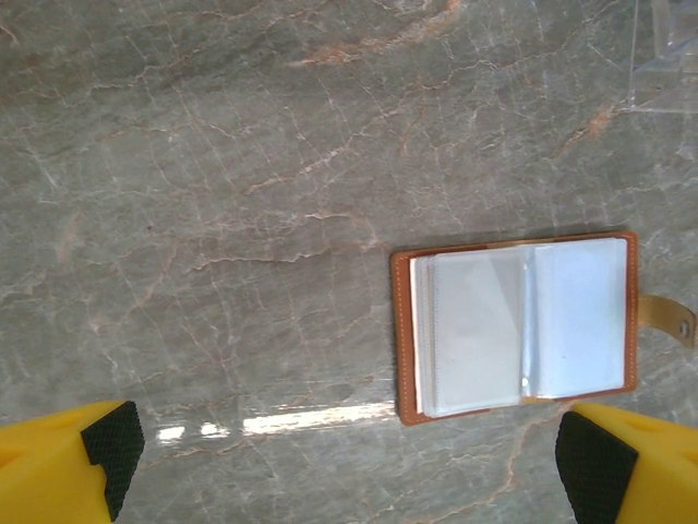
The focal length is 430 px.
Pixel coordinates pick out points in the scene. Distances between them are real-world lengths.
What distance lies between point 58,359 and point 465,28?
28.0 centimetres

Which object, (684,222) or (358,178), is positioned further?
(684,222)

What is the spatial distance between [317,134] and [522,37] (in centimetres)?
13.1

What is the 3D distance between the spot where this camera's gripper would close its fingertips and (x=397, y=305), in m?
0.153

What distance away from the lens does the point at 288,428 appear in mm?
248

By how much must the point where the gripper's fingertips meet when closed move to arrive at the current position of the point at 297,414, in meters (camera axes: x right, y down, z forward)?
(-0.028, 0.053, 0.154)

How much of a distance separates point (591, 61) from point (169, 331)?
287 millimetres

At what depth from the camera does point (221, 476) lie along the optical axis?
0.802 ft

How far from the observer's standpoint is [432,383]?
24.8 cm

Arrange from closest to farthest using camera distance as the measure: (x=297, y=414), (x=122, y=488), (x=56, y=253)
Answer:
(x=122, y=488)
(x=56, y=253)
(x=297, y=414)

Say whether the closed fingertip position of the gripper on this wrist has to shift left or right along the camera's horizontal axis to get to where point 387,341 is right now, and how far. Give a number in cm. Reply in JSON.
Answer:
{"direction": "right", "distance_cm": 2.5}

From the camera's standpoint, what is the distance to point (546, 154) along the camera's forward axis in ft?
0.833

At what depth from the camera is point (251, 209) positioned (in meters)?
0.228

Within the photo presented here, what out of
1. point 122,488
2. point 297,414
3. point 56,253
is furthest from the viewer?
point 297,414

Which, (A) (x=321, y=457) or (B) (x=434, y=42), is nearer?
(B) (x=434, y=42)

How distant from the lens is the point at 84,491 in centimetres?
7.5

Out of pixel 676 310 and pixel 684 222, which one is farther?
pixel 684 222

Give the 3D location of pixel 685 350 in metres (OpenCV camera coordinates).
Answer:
(0.235, 0.060, 0.292)

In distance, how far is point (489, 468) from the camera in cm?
27.6

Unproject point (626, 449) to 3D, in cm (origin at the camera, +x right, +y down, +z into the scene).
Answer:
(4.8, 3.2, 7.2)

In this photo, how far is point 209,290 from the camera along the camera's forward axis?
0.753 ft

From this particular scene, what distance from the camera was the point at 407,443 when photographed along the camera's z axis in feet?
0.864

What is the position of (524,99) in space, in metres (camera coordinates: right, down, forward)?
(0.104, -0.094, 0.247)

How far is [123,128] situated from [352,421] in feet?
0.664

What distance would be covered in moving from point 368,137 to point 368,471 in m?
0.197

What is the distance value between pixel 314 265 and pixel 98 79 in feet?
0.462

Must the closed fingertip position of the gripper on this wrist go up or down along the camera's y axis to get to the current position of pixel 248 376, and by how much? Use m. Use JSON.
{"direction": "down", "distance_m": 0.028}
